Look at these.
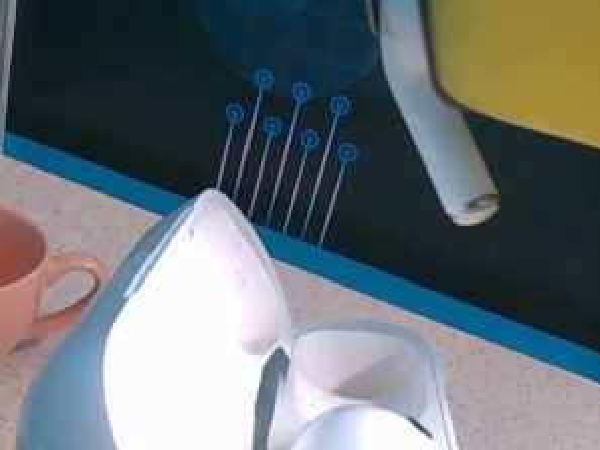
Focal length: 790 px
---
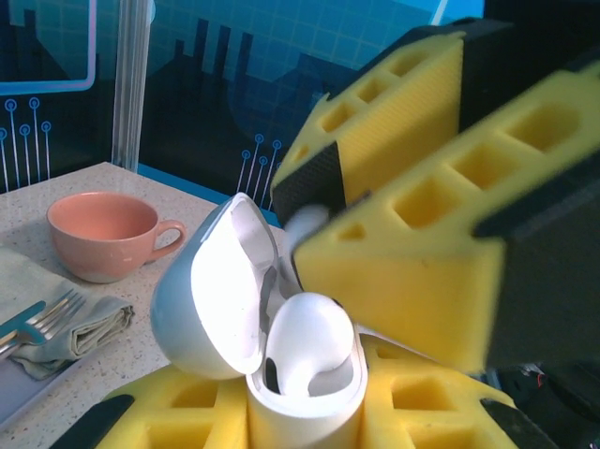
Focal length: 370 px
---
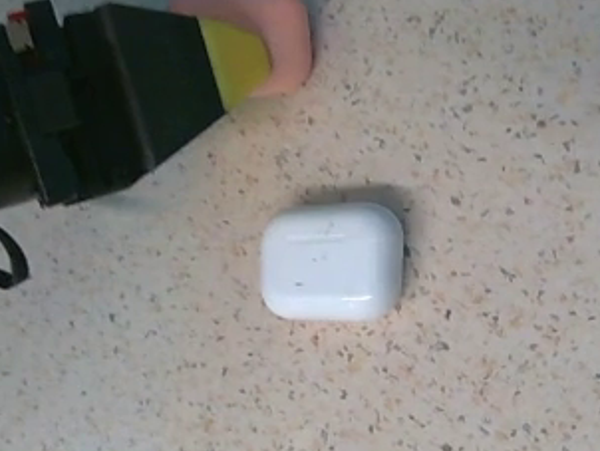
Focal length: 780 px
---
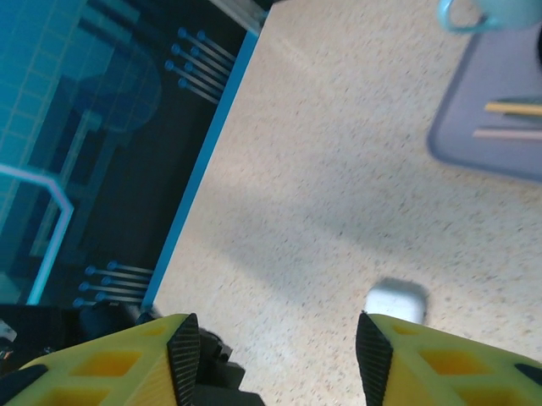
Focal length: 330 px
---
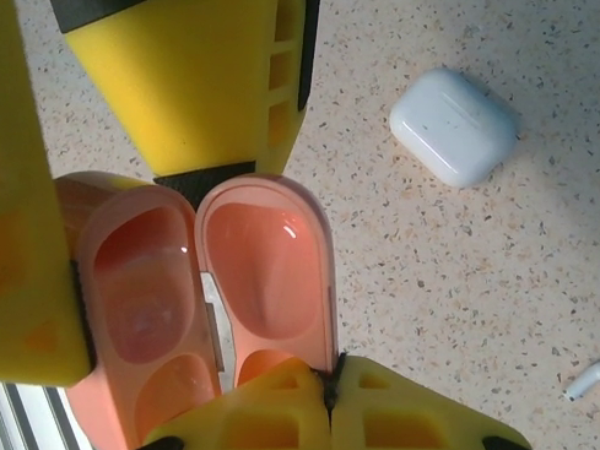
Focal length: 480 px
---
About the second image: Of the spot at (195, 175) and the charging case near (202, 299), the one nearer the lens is the charging case near (202, 299).
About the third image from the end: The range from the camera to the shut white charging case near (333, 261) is 28.9 centimetres.
